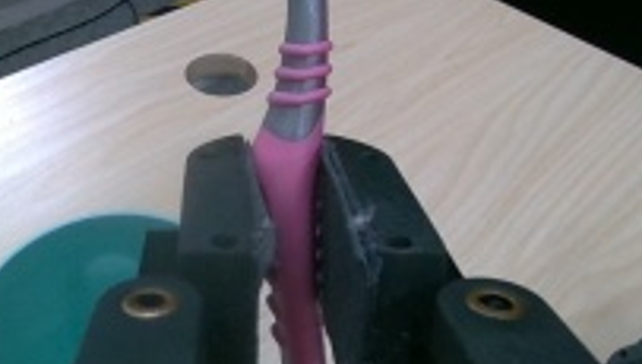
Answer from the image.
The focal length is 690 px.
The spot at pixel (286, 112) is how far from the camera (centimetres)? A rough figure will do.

It's roughly 10 cm from the lens.

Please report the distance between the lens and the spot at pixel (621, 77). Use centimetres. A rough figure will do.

Close to 53 cm.

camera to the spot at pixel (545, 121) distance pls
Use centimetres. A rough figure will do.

Close to 48 cm.

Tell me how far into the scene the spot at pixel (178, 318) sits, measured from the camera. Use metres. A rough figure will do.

I'd estimate 0.07 m.

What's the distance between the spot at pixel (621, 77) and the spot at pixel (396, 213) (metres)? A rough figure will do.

Somewhere around 0.50 m.

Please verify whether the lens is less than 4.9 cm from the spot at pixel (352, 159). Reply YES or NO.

NO

